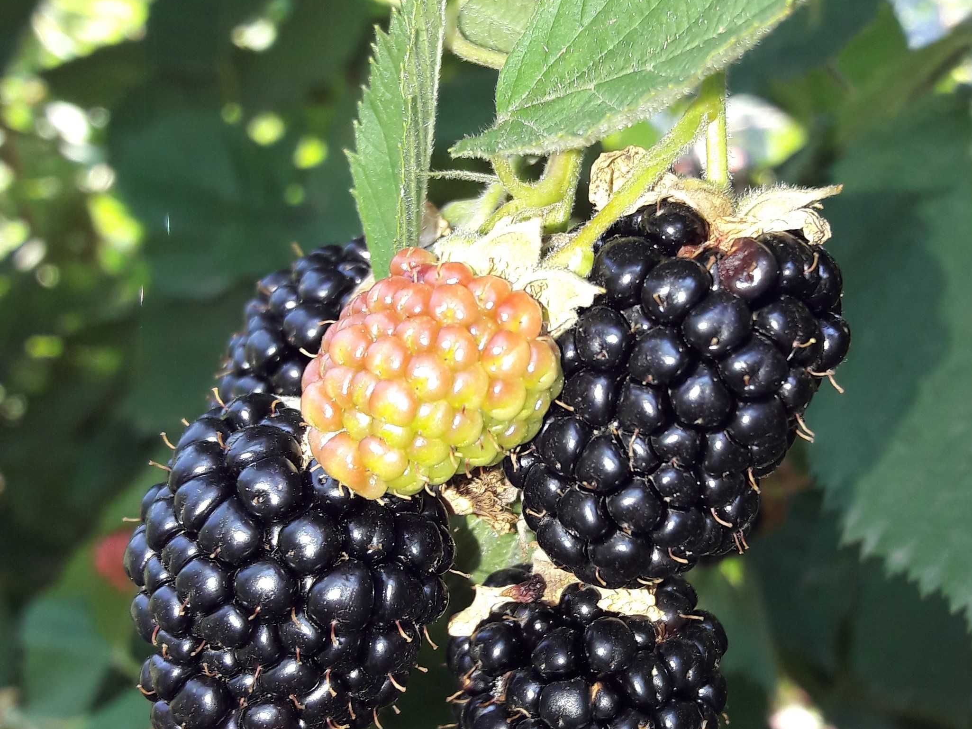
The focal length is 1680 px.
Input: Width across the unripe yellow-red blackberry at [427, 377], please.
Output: 1.8 cm
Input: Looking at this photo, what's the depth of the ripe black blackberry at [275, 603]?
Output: 12.0 cm
